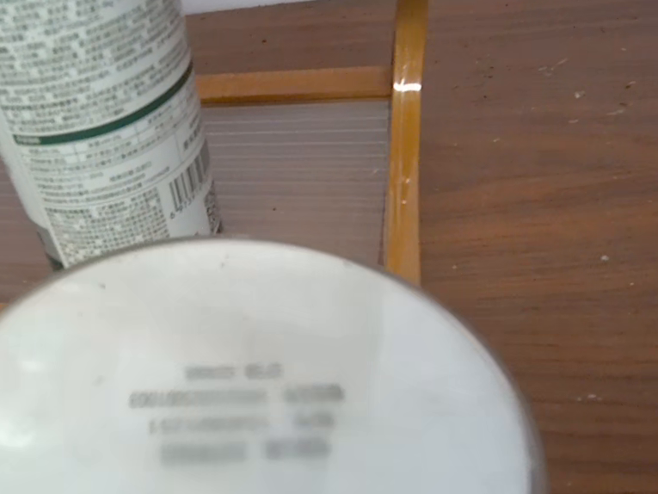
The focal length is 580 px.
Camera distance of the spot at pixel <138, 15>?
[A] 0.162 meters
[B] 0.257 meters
[A] 0.162 meters
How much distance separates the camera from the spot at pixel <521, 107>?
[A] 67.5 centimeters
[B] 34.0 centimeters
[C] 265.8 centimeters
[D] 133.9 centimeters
[B] 34.0 centimeters
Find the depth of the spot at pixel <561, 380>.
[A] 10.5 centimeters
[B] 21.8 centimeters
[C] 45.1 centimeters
[B] 21.8 centimeters
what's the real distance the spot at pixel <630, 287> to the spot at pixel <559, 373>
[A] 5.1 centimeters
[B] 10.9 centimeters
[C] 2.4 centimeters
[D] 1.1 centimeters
[A] 5.1 centimeters
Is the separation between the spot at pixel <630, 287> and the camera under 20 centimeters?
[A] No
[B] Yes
[A] No
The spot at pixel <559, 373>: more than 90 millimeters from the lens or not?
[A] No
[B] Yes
[B] Yes
